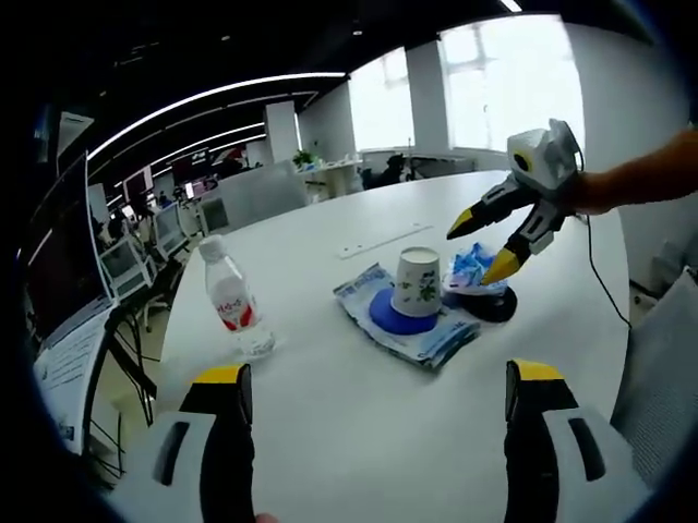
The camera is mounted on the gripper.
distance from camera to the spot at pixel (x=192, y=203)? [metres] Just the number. 2.486
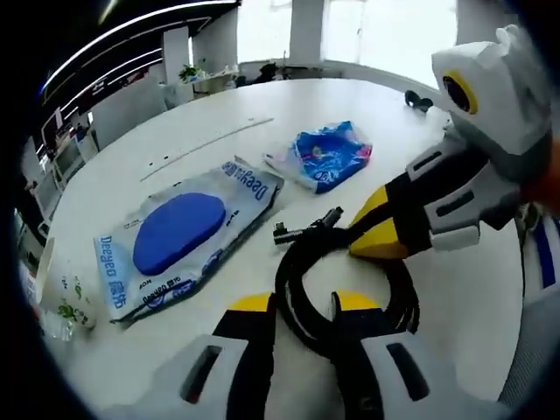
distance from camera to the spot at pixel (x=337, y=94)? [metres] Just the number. 0.595
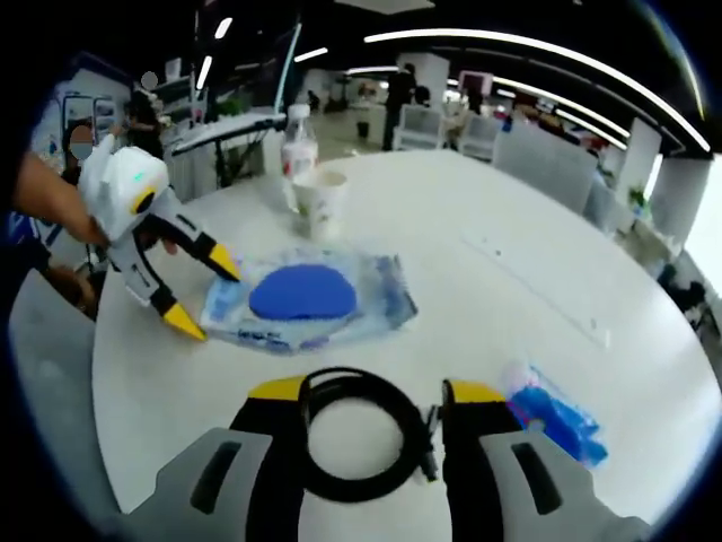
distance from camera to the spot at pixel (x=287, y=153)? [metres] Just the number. 0.312
